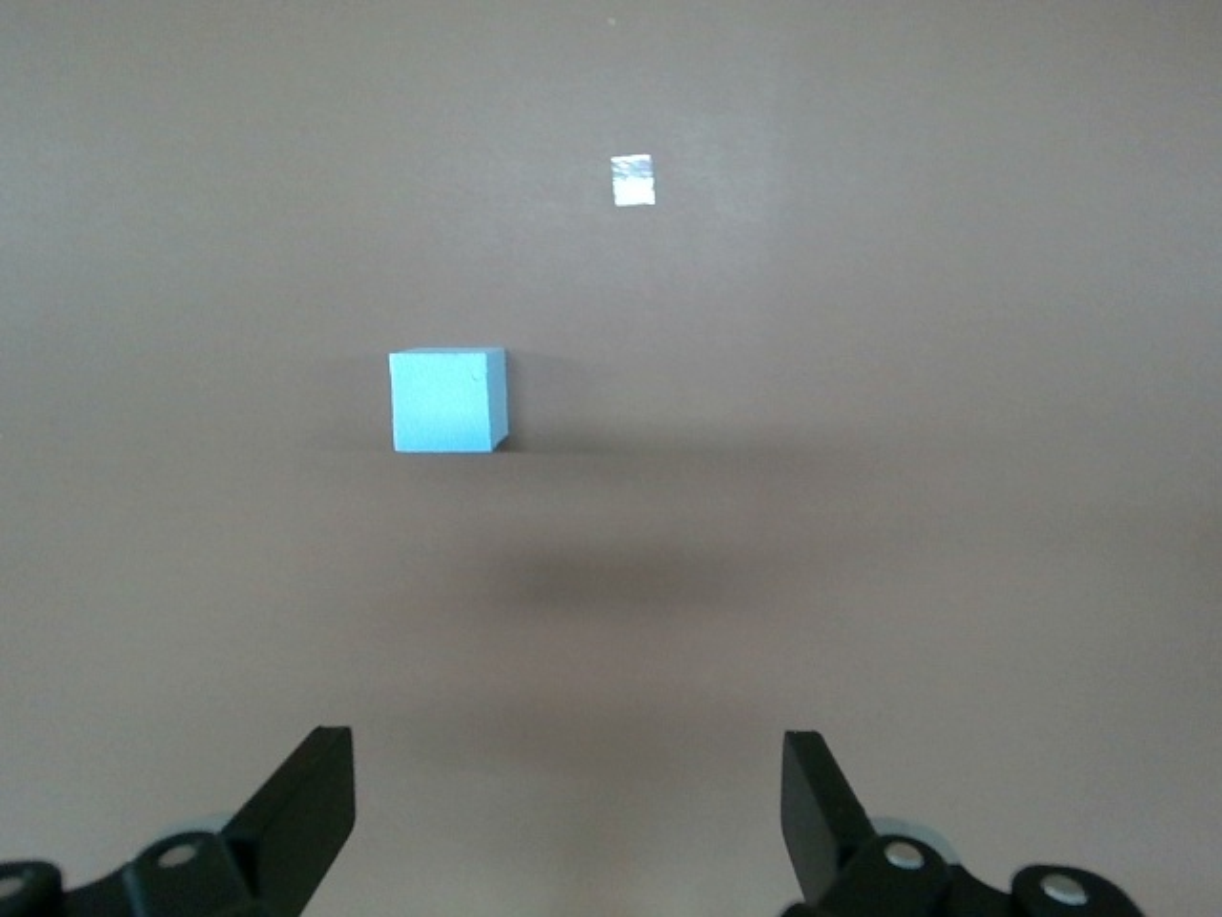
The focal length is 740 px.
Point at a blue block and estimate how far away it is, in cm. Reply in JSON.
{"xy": [447, 392], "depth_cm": 44.7}
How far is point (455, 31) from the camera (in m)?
0.45
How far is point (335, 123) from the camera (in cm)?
46.3
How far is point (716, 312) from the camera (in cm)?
48.2
